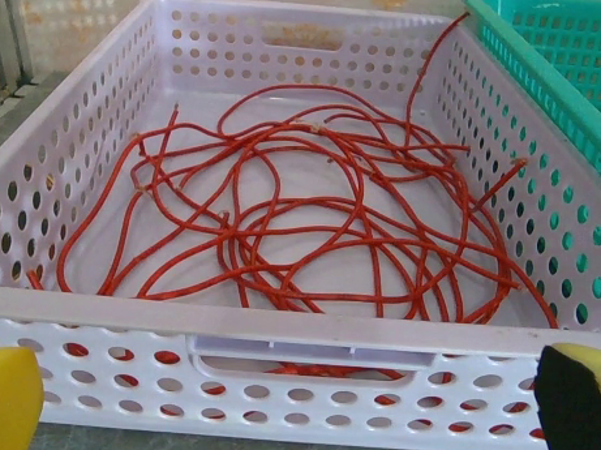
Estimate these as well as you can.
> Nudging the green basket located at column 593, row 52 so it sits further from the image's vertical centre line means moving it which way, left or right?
right
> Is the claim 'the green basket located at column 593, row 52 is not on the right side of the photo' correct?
no
